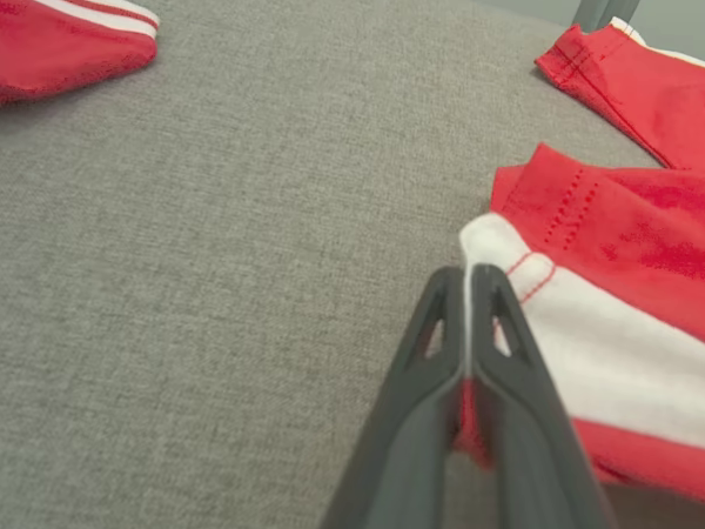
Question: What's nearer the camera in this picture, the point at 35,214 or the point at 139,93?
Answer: the point at 35,214

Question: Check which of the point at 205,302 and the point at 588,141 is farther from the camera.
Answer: the point at 588,141

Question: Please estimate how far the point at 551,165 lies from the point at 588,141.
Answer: 6.4cm

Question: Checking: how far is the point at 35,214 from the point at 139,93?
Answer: 6.3cm

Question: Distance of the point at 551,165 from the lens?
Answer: 18.8cm

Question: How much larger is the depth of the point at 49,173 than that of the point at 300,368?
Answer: 3.2cm

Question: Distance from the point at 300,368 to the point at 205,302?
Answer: 3.2cm

